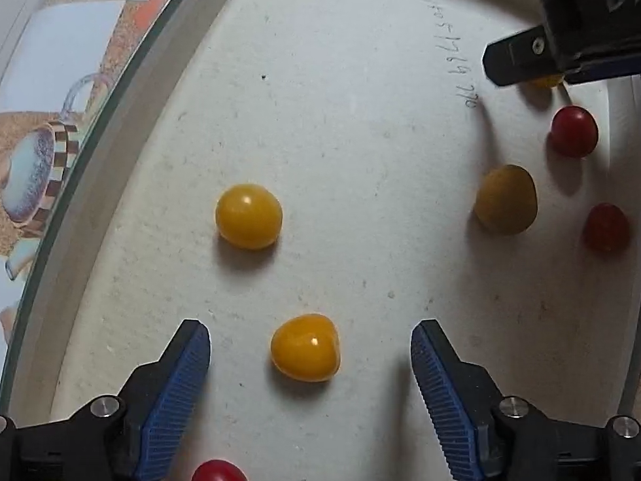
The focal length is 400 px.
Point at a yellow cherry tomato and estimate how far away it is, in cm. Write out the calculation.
Position in the image: (305, 345)
Endpoints: (270, 348), (339, 348)
Apparent size = 339 - 270 = 69 px
Real size: about 2.1 cm
Distance = focal length * real size / apparent size = 400 * 2.1 / 69 = 12.2 cm
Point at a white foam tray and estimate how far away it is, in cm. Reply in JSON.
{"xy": [148, 50], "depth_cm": 12.8}
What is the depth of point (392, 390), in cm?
13.2
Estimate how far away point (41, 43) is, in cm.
15.8
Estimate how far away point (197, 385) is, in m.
0.106
